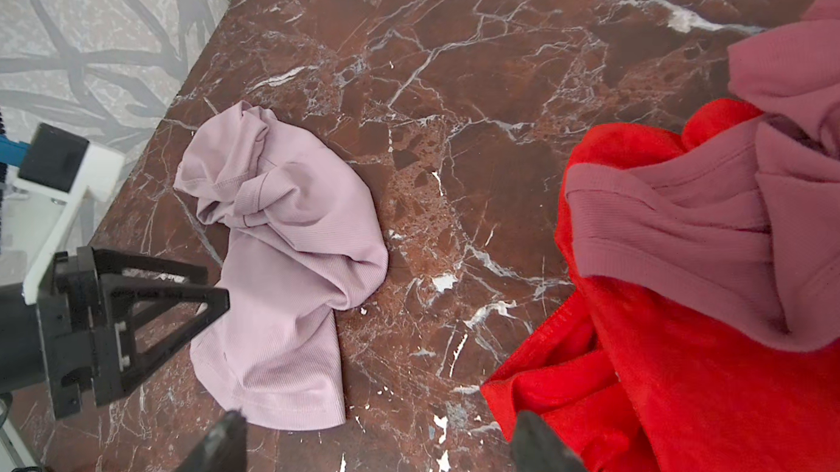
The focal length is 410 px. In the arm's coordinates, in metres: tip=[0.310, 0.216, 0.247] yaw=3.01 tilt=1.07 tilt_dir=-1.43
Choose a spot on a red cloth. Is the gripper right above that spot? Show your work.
Red cloth: at (727, 433)
Going straight down, the gripper lands at: (525, 444)
Offset right in the picture ≈ 0.101 m
Offset up in the picture ≈ 0.001 m
Picture right, in the arm's axes = (cos(yaw), sin(yaw)) = (cos(3.01), sin(3.01)) = (-0.991, 0.131)
Picture up, in the arm's axes = (-sin(yaw), cos(yaw)) = (-0.131, -0.991)
Move = offset right × picture right + offset up × picture up = 0.101 × (-0.991, 0.131) + 0.001 × (-0.131, -0.991) = (-0.100, 0.012) m
New position = tip + move = (0.310, 0.216) + (-0.100, 0.012) = (0.210, 0.228) m
Distance to move = √((-0.100)² + 0.012²) = 0.101 m
Lined up (within 0.02 m)? 0.101 ≥ 0.02, so no
